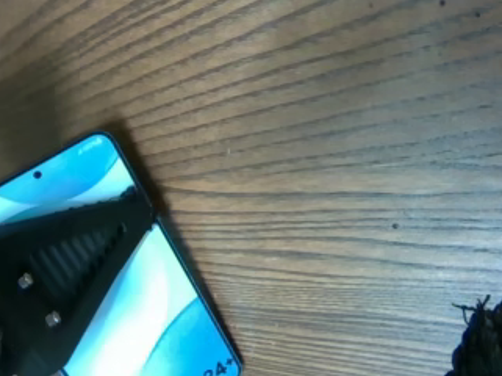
The phone: how do the jaws need to move on all three axes to get there?
Answer: 37 mm to the left, 134 mm down and 113 mm forward
